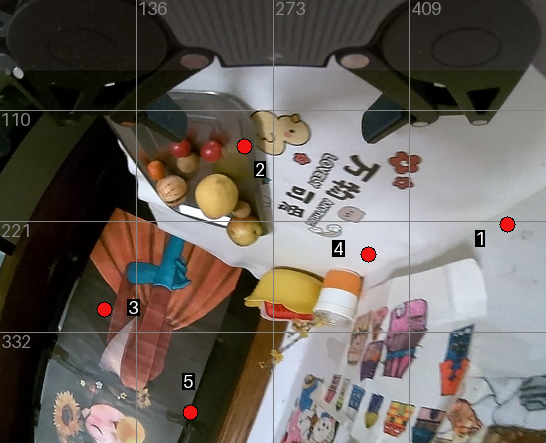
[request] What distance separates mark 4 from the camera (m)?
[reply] 0.435m
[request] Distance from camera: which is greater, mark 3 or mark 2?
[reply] Mark 3
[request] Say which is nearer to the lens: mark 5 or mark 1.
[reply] Mark 1
